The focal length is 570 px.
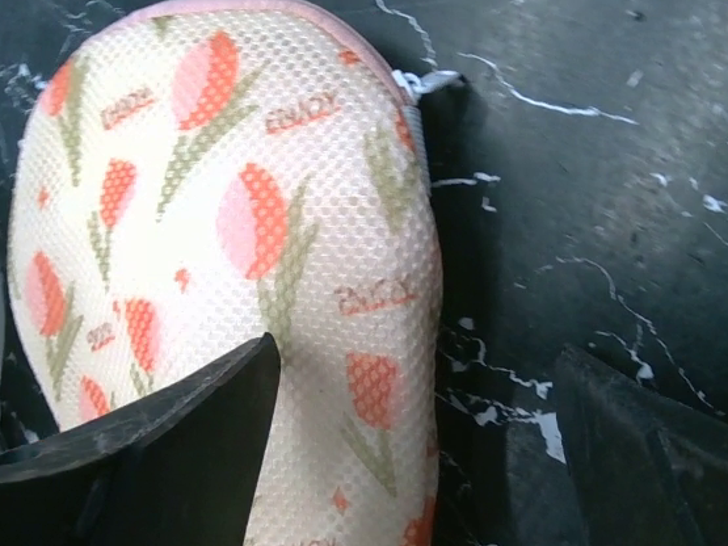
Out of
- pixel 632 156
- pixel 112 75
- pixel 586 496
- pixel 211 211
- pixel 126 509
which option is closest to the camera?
pixel 126 509

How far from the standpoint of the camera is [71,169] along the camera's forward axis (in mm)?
187

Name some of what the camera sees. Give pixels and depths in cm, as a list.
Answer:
- peach bag (228, 229): 15.5 cm

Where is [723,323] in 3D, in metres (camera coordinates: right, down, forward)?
(0.085, 0.012, 0.125)

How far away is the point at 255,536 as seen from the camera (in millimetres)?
155

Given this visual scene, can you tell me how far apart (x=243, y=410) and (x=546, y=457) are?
0.086 meters

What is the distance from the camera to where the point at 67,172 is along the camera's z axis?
18.8 centimetres

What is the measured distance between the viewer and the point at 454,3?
0.161 metres

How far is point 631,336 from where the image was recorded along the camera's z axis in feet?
0.454

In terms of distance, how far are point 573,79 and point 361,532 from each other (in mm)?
130

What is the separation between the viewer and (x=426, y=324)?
142mm

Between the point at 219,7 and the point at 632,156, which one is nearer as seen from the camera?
the point at 632,156

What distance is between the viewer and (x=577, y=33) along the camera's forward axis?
0.463 feet

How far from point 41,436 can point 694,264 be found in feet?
1.125

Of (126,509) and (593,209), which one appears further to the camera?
(593,209)

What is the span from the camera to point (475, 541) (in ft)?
0.559

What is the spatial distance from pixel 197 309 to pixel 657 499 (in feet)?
0.404

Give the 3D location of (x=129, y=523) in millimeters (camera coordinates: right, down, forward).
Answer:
(-32, 34, 79)
